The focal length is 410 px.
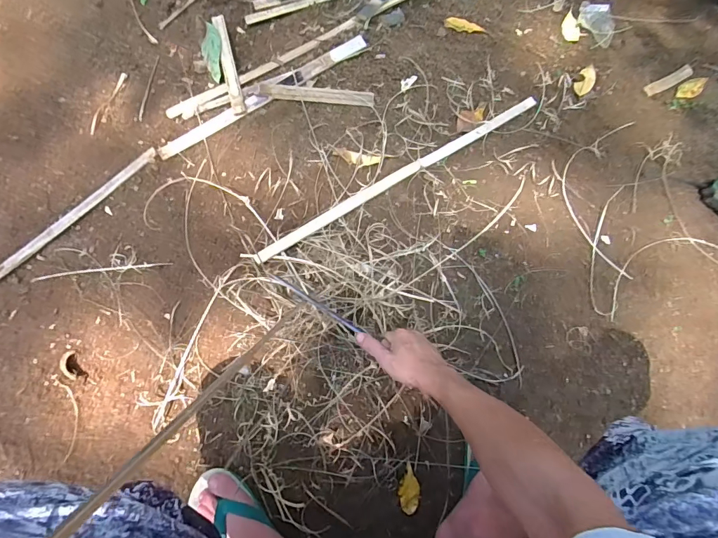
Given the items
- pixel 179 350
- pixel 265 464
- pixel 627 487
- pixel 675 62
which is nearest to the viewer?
pixel 627 487

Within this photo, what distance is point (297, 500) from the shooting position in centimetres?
65.6

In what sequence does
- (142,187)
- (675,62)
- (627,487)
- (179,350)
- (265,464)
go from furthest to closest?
(675,62) → (142,187) → (179,350) → (265,464) → (627,487)

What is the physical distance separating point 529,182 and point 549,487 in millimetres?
676

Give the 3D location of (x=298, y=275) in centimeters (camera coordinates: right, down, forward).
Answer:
(-11.8, 1.3, 78.7)

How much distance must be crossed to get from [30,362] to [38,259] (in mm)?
200

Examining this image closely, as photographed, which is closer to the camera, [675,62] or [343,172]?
[343,172]

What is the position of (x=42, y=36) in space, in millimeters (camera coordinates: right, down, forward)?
(-745, -547, 956)

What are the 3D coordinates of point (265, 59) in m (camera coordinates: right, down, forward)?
(-0.207, -0.466, 0.902)

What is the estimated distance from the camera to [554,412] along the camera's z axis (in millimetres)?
731

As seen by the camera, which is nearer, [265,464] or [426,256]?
[265,464]

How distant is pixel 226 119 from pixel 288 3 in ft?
1.002

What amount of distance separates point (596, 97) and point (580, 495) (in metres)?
0.947

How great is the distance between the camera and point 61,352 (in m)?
0.738

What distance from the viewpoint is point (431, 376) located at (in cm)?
54.6

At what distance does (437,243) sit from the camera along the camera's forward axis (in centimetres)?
81.6

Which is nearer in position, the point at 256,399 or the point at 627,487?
the point at 627,487

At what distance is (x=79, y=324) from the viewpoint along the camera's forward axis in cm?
75.2

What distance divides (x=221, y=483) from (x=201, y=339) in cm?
24.6

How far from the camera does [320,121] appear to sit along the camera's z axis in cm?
85.7

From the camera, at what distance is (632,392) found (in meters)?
0.749

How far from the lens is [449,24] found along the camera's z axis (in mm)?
979

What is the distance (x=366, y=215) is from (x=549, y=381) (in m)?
0.470
